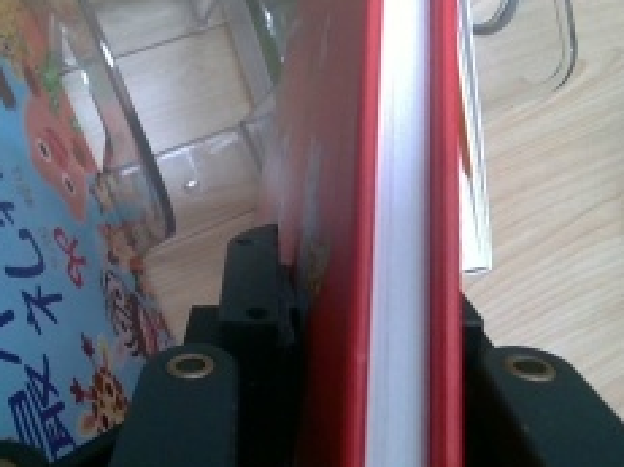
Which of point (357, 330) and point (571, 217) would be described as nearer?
point (357, 330)

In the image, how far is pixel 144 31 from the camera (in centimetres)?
30.9

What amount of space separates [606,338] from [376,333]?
1.324 ft

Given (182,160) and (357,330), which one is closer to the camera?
(357,330)

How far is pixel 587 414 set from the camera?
0.07 meters

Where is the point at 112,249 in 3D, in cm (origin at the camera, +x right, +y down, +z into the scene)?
(-8.9, 0.7, 25.5)

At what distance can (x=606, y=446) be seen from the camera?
6.2 cm

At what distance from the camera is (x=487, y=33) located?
256mm

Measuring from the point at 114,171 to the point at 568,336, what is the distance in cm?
31.1

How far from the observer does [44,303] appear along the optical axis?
17.3 centimetres

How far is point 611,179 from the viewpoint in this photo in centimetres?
43.0

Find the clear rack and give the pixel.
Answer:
[233,147]

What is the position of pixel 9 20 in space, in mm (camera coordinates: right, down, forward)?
(-127, -89, 239)

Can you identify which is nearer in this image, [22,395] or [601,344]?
[22,395]

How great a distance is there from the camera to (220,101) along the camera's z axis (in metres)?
0.32

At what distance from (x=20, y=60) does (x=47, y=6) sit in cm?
6.8

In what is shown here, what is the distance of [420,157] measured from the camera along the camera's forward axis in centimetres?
7.9

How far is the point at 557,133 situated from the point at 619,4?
114 millimetres
